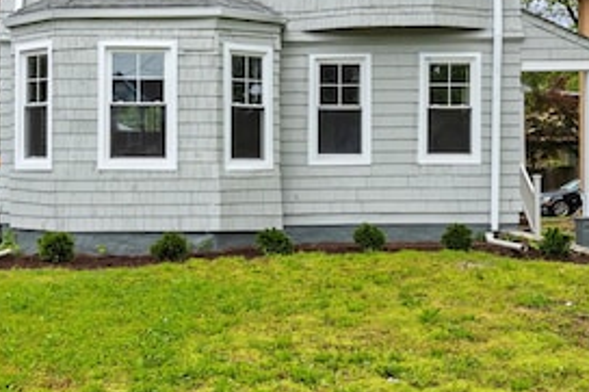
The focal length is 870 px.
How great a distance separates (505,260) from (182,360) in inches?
244

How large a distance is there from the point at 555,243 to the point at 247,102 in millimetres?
4706

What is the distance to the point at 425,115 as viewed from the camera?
13.4 meters

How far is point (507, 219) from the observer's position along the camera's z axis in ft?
44.8

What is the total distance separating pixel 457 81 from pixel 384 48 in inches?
49.8

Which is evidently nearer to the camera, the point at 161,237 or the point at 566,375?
the point at 566,375

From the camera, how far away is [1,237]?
519 inches

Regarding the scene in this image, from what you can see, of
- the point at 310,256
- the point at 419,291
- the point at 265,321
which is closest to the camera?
the point at 265,321

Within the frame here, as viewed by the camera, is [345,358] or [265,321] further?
[265,321]

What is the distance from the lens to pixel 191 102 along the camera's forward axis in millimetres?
12188

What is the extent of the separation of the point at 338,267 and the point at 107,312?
3565mm

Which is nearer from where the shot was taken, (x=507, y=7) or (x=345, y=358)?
(x=345, y=358)

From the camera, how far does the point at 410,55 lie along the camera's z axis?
1331 cm

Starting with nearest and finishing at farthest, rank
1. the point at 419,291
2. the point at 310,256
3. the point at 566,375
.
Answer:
1. the point at 566,375
2. the point at 419,291
3. the point at 310,256

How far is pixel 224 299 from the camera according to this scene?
28.0ft

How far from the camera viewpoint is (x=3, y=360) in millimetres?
6340

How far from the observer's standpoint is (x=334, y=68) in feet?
43.9

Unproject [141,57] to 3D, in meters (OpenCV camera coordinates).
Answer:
(-2.17, -1.97, 12.23)

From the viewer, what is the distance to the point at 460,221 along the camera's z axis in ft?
44.4

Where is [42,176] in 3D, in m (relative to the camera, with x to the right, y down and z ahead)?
(-3.60, -0.28, 12.40)

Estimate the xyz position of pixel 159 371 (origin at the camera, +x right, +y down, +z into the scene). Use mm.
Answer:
(-920, 1179, 6029)

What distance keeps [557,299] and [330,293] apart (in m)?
2.20

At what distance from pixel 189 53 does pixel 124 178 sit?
199 cm
